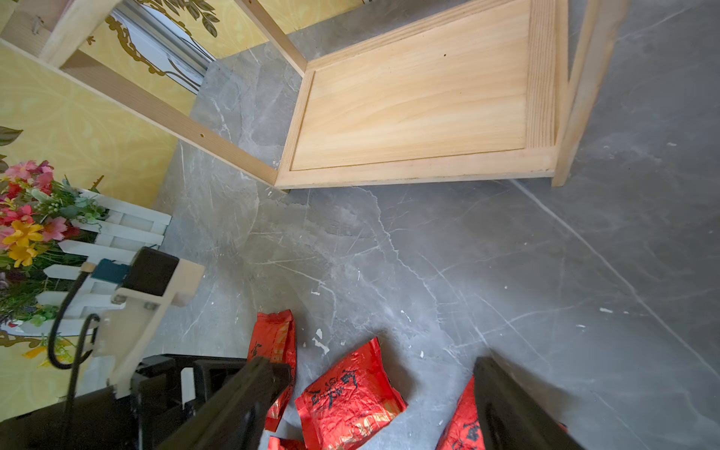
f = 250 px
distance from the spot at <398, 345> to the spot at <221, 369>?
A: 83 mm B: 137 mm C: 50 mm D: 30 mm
B

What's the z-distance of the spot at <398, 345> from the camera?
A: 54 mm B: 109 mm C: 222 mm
C

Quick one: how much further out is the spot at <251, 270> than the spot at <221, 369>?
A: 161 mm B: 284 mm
A

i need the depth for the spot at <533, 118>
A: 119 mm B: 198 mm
B

